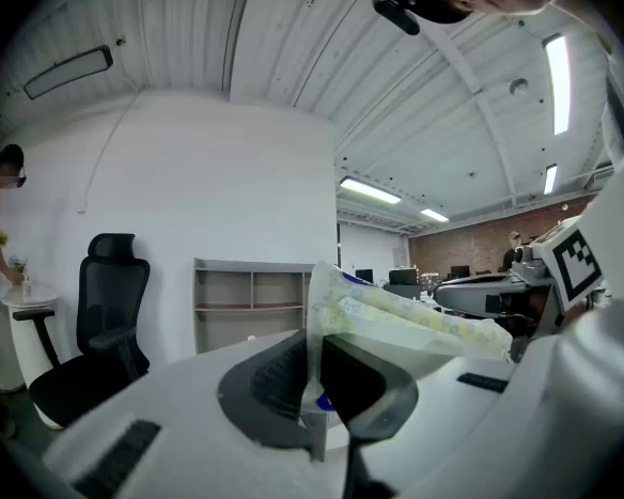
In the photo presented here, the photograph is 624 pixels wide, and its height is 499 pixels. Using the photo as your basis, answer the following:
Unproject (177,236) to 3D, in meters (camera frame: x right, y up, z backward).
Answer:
(-0.783, 0.077, -0.783)

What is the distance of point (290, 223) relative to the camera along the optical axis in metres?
1.105

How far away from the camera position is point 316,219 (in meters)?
1.202

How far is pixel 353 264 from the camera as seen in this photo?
161.83 inches

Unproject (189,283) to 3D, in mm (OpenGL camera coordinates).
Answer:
(-699, -194, -782)

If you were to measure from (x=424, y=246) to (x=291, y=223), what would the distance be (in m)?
5.254

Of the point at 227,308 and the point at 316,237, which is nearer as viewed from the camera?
the point at 227,308

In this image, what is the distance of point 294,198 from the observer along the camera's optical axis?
3.765 ft

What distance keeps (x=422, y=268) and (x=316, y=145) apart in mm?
5130

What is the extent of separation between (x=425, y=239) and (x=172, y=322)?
19.900 feet

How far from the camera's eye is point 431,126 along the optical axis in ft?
4.471

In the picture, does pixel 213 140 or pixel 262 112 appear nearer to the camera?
pixel 213 140

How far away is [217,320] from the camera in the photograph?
81.3 centimetres

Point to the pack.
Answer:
(403, 314)

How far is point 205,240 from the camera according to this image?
2.802ft

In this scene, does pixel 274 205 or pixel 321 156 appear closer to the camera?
pixel 274 205

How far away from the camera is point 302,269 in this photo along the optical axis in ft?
3.345

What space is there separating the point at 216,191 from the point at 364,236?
410.6 cm
